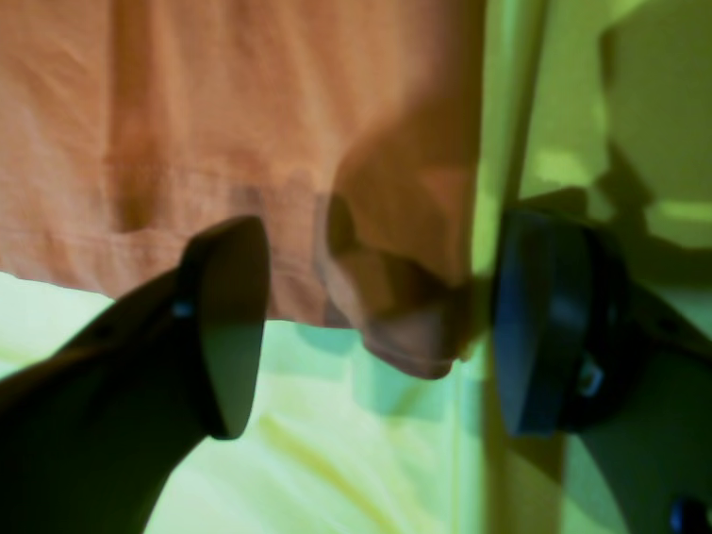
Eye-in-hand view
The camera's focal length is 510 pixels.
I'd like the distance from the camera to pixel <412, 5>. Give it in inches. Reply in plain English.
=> Pixel <412, 5> lies at roughly 4.3 in from the camera.
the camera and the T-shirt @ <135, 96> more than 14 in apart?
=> nope
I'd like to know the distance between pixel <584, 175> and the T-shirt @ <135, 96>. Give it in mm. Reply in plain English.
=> Straight-line distance, pixel <584, 175> to the T-shirt @ <135, 96>: 123 mm.
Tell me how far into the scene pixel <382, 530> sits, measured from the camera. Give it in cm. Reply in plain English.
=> The camera sees pixel <382, 530> at a depth of 17.8 cm.
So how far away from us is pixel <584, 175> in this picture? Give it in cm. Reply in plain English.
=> The range from the camera to pixel <584, 175> is 11.6 cm.
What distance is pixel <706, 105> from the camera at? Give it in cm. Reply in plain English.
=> From the viewpoint of this photo, pixel <706, 105> is 10.2 cm away.
